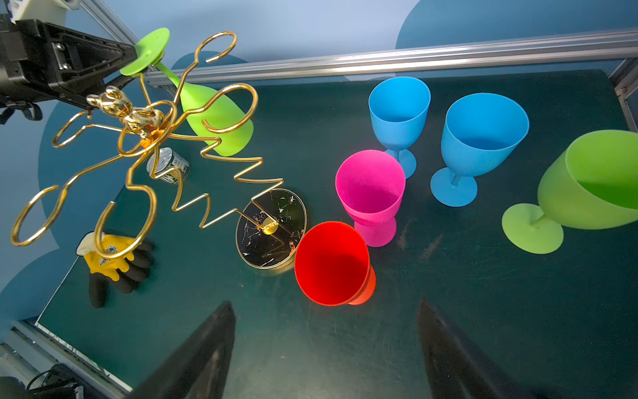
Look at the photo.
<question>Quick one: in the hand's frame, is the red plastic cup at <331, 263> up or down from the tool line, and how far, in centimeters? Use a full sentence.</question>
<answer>The up/down offset of the red plastic cup at <331, 263> from the tool axis, in the tool frame, is 14.6 cm down.</answer>
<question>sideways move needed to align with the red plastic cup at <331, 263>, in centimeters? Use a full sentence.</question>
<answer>Compared with the fingertips, the red plastic cup at <331, 263> sits off to the side by 1.8 cm right.</answer>
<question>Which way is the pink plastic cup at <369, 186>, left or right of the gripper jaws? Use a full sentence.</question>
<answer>The pink plastic cup at <369, 186> lies to the gripper's right.</answer>
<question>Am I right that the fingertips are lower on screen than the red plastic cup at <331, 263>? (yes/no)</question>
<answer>Yes.</answer>
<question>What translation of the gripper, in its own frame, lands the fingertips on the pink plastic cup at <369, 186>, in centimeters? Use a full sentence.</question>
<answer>The fingertips will meet the pink plastic cup at <369, 186> after a gripper-frame move of 7.5 cm right, 6.7 cm down and 23.2 cm forward.</answer>
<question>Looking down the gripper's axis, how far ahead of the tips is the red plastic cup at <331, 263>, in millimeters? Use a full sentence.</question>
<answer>Measured along the approach axis, the fingertips are short of the red plastic cup at <331, 263> by 169 mm.</answer>
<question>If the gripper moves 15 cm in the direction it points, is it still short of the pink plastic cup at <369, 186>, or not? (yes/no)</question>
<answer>Yes.</answer>
